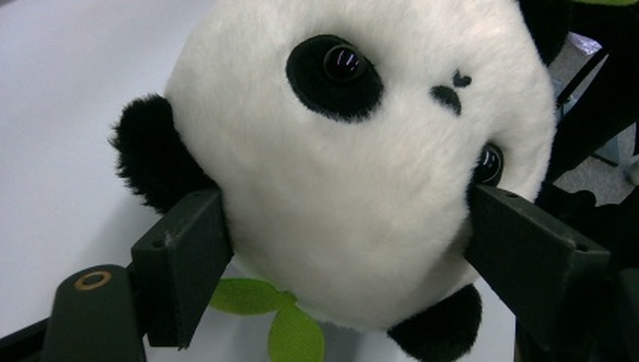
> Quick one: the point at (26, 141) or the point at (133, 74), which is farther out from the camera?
The point at (133, 74).
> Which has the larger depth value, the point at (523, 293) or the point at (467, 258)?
The point at (467, 258).
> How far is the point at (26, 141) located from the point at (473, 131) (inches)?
7.9 inches.
